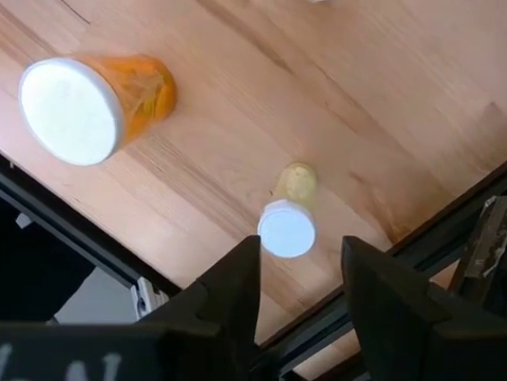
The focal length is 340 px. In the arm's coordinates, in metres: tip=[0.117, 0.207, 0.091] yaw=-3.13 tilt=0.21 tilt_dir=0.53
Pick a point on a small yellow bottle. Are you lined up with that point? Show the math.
Small yellow bottle: at (290, 215)
Spot straight below the gripper: (324, 146)
Error right in the image ≈ -0.010 m
Error up in the image ≈ -0.010 m
Image right, in the arm's axes = (cos(yaw), sin(yaw)) = (cos(-3.13), sin(-3.13)) = (-1.000, -0.012)
Image up, in the arm's axes = (-sin(yaw), cos(yaw)) = (0.012, -1.000)
Move = error right * image right + error up * image up = -0.010 * (-1.000, -0.012) + (-0.010) * (0.012, -1.000) = (0.010, 0.010) m
Target = tip + move = (0.117, 0.207) + (0.010, 0.010) = (0.127, 0.217) m
Distance to move = sqrt(0.010^2 + 0.010^2) = 0.014 m
Lined up (within 0.02 m)? 0.014 < 0.02, so yes
